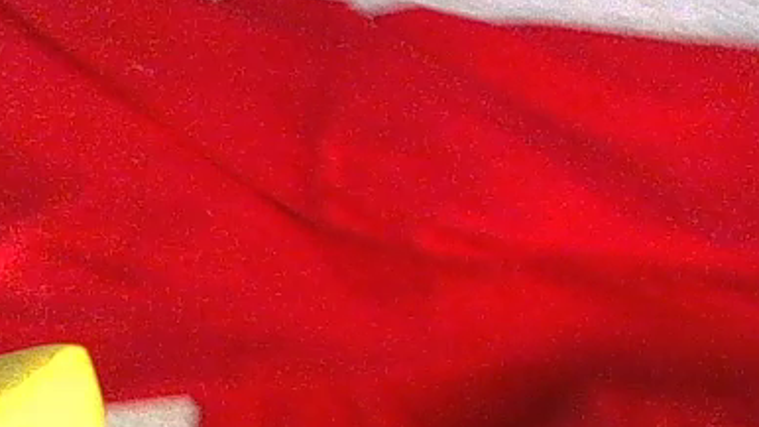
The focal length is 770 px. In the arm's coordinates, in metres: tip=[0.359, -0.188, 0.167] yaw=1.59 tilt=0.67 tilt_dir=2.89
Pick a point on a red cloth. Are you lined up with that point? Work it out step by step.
Red cloth: at (484, 290)
Going straight down, the gripper lands at: (349, 305)
Error right in the image ≈ 0.040 m
Error up in the image ≈ 0.004 m
Image right, in the arm's axes = (cos(yaw), sin(yaw)) = (cos(1.59), sin(1.59)) = (-0.019, 1.000)
Image up, in the arm's axes = (-sin(yaw), cos(yaw)) = (-1.000, -0.019)
Move = error right × image right + error up × image up = 0.040 × (-0.019, 1.000) + 0.004 × (-1.000, -0.019) = (-0.005, 0.040) m
Target = tip + move = (0.359, -0.188) + (-0.005, 0.040) = (0.354, -0.148) m
Distance to move = √((-0.005)² + 0.040²) = 0.040 m
Lined up (within 0.02 m)? 0.040 ≥ 0.02, so no
